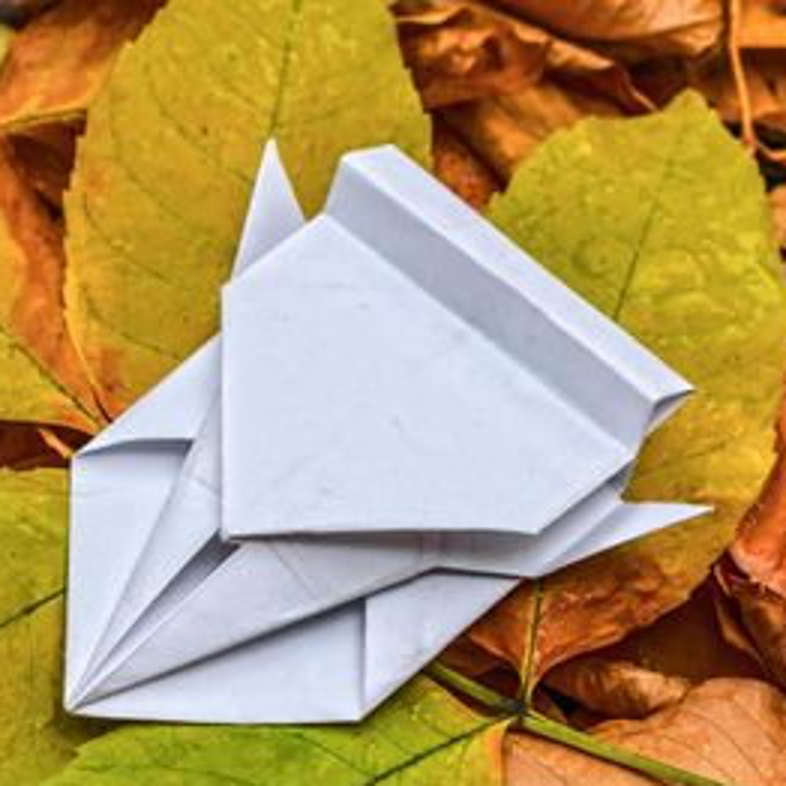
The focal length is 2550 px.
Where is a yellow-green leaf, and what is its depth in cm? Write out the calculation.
Location: (691, 310)
Opposite edges: (643, 622), (685, 94)
Apparent size = sqrt((685 - 643)**2 + (622 - 94)**2) = 530 px
Physical size ~ 9.2 cm
Distance from the camera = focal length * physical size / apparent size = 2550 * 9.2 / 530 = 44.3 cm
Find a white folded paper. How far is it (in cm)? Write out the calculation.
Location: (349, 463)
Opposite edges: (67, 703), (559, 283)
Apparent size = sqrt((559 - 67)**2 + (703 - 283)**2) = 647 px
Physical size ~ 10.7 cm
Distance from the camera = focal length * physical size / apparent size = 2550 * 10.7 / 647 = 42.2 cm
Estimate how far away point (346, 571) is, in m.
0.423
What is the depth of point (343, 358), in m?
0.426
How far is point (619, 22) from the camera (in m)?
0.501
